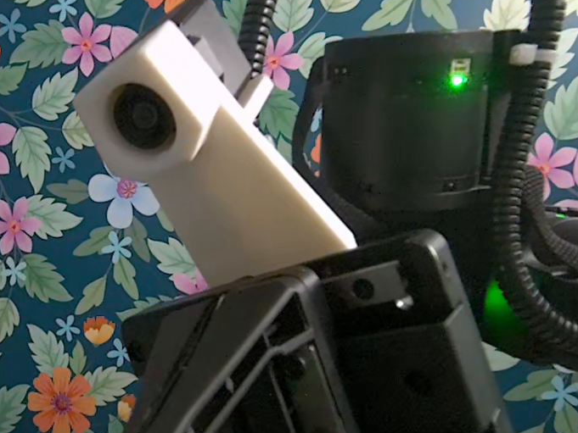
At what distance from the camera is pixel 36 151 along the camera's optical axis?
63.8 cm

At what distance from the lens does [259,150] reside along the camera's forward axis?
168 mm

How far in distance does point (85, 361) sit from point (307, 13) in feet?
1.492

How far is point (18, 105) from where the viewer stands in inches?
24.90

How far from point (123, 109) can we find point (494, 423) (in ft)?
0.402

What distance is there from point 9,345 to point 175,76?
0.615 meters

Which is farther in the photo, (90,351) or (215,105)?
(90,351)

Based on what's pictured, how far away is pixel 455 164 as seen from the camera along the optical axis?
230 millimetres

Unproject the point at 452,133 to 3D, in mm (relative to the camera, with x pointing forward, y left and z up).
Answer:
(228, -52, 26)

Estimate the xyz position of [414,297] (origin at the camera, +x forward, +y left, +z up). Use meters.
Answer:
(0.168, -0.030, -0.021)

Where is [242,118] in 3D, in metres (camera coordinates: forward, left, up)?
(0.165, 0.014, 0.026)

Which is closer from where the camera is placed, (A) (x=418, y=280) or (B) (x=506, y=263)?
(A) (x=418, y=280)

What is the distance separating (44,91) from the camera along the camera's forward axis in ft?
2.085

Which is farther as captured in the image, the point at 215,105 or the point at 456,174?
the point at 456,174

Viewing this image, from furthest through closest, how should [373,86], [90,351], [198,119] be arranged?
[90,351] → [373,86] → [198,119]

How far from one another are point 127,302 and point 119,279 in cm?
2.8

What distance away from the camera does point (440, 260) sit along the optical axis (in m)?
0.165

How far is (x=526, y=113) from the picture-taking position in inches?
9.20

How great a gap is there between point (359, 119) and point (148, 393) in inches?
5.13

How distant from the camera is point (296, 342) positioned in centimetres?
15.3

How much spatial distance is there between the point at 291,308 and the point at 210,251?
0.042m

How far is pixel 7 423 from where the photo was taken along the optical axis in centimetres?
64.9

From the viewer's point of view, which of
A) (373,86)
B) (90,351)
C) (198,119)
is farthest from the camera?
(90,351)
